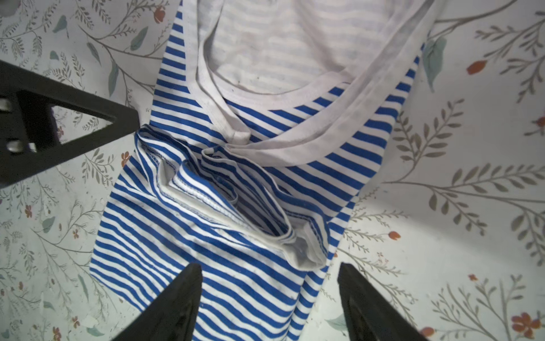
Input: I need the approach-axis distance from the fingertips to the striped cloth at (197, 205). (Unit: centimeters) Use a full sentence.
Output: Along the tool axis, the striped cloth at (197, 205) sits beyond the tool tip by 5.1 centimeters.
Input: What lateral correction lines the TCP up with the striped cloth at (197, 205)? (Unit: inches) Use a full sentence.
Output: In the left-right direction, the striped cloth at (197, 205) is displaced from the claw by 2.1 inches to the left.
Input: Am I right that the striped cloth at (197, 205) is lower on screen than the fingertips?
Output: No.
